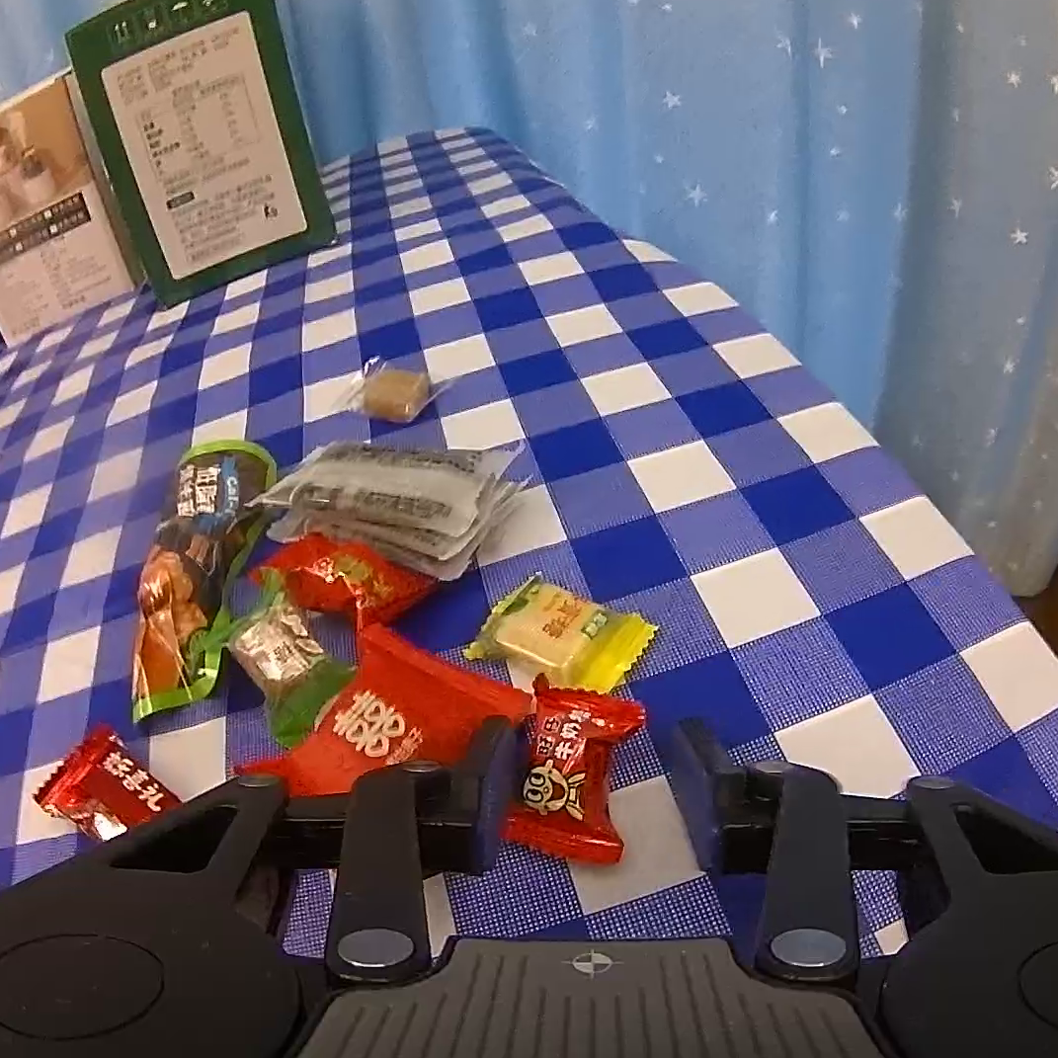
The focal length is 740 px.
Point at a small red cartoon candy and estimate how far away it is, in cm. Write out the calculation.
Position in the image: (569, 770)
Edges: (559, 859), (594, 692)
Apparent size = √((594 − 559)² + (859 − 692)²) = 171 px
True size ≈ 3.9 cm
Distance from the camera = focal length × true size / apparent size = 740 × 3.9 / 171 = 16.9 cm
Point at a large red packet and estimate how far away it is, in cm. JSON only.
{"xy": [416, 715], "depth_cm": 16.3}
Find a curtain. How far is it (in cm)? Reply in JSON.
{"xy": [890, 172], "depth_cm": 73.5}
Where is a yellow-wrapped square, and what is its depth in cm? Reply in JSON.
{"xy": [559, 631], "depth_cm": 19.2}
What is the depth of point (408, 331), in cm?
32.9
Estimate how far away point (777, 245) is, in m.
0.774
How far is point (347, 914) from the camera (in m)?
0.062
